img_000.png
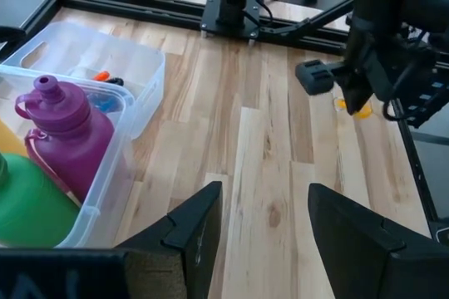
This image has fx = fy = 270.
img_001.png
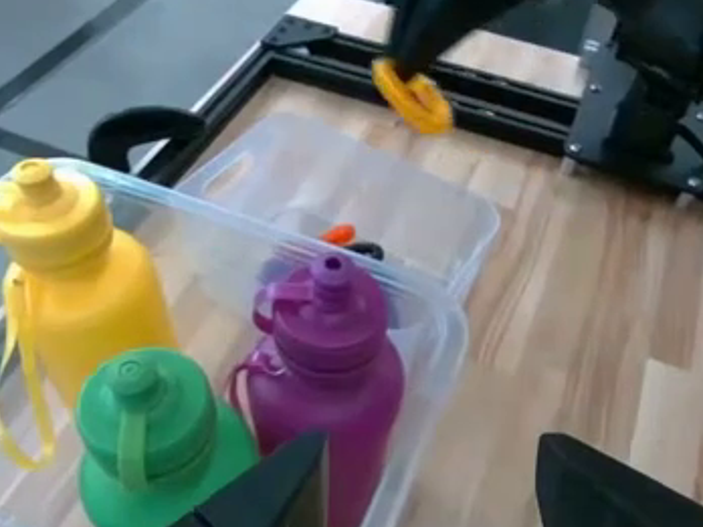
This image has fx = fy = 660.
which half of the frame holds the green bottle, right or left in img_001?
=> Left
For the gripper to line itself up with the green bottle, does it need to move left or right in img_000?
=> Left
